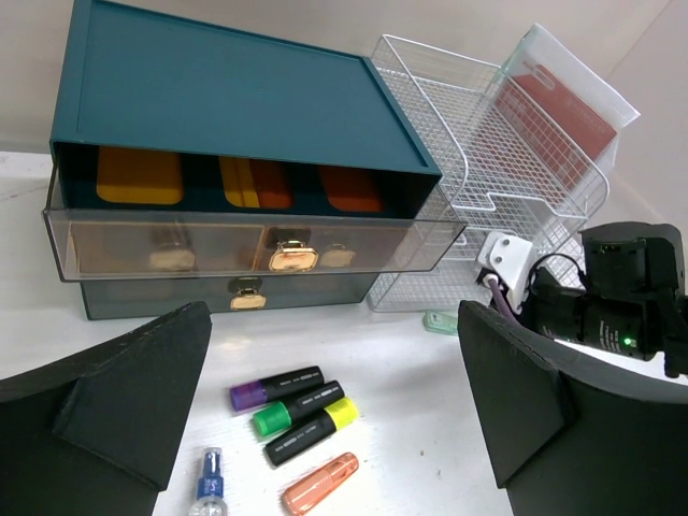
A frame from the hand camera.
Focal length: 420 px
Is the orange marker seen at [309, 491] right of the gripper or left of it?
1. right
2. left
2
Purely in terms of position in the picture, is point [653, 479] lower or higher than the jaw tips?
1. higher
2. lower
2
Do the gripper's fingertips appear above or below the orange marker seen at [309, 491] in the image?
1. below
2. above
2
